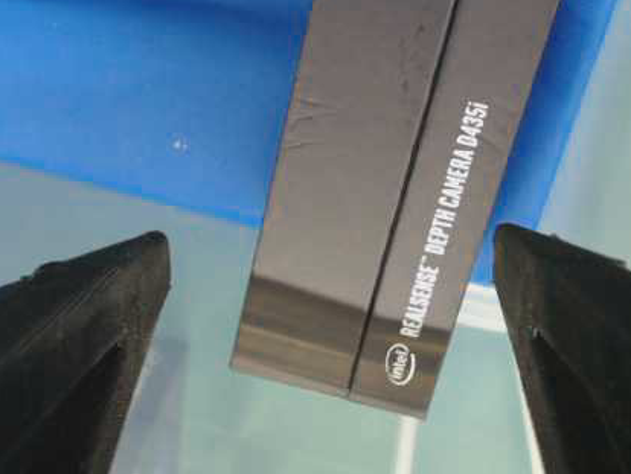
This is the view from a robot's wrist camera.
Q: Estimate the real-world distance between the surface at 468,436 and the surface at 621,136.
[A] 158 mm
[B] 341 mm
A: [A]
Q: which is nearer, the surface at 468,436 or the surface at 326,104
[A] the surface at 468,436
[B] the surface at 326,104
A: [B]
Q: I want to know how far the surface at 621,136 is from the camera.
[A] 279 mm
[B] 97 mm
[C] 164 mm
A: [A]
